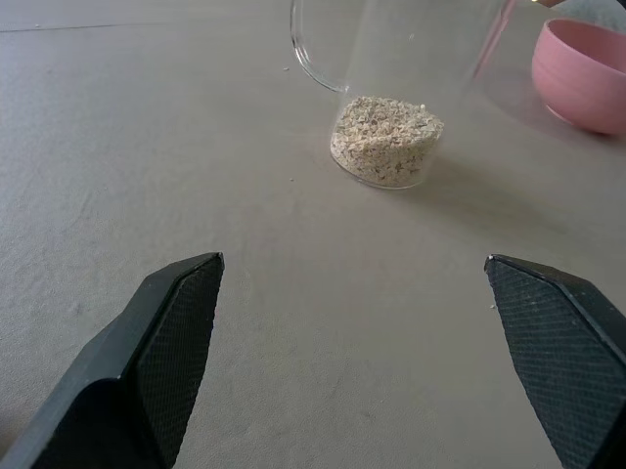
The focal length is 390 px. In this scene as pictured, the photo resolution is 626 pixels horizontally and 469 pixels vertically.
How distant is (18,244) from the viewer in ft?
0.490

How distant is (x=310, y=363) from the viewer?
141mm

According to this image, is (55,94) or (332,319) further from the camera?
(55,94)

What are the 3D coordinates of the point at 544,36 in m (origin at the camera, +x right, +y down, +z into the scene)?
(0.182, -0.158, 0.300)

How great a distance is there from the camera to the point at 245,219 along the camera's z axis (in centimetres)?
18.3

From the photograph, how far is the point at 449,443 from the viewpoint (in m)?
0.131

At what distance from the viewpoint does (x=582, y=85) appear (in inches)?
11.03

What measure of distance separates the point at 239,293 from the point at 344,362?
4.9 cm

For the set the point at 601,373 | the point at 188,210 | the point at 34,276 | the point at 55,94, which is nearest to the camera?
the point at 601,373

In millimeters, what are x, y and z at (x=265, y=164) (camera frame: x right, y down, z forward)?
(-26, -39, 211)

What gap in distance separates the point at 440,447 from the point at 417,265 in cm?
8.2

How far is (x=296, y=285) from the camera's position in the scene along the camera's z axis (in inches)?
6.45

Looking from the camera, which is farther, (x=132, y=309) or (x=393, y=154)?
(x=393, y=154)

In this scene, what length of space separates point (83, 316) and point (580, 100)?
1.143 feet

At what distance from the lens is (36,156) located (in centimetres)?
18.1

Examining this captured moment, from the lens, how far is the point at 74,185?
0.571 feet

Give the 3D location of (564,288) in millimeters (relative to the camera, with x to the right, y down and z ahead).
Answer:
(48, 10, 73)

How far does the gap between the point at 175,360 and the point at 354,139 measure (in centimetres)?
17.1

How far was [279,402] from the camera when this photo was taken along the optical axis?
0.130 m

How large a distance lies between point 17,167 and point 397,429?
7.76 inches

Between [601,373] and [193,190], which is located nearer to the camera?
[601,373]

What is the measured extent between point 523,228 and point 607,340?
178 millimetres

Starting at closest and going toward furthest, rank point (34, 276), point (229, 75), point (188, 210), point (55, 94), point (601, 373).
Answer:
point (601, 373) < point (34, 276) < point (188, 210) < point (55, 94) < point (229, 75)
